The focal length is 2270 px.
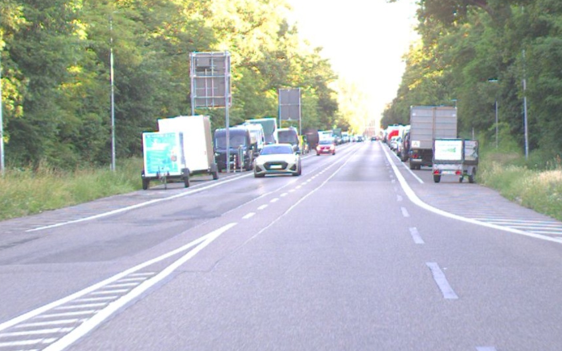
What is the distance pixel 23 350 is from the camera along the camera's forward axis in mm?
17329

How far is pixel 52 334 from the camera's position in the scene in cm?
1890

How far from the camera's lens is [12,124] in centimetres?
7519

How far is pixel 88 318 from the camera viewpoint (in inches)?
806
